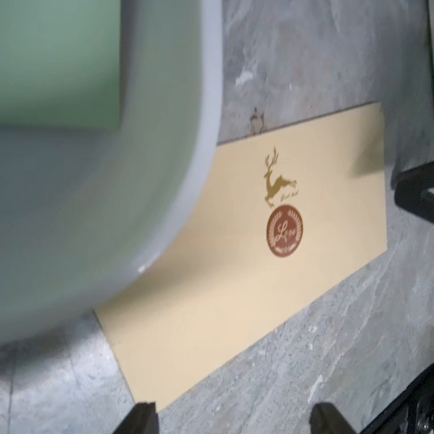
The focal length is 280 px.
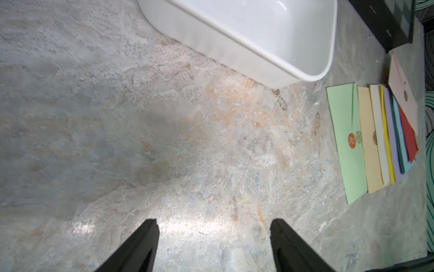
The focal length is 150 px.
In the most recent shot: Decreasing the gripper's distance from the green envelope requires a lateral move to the right.
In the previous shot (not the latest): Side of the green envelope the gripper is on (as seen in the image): right
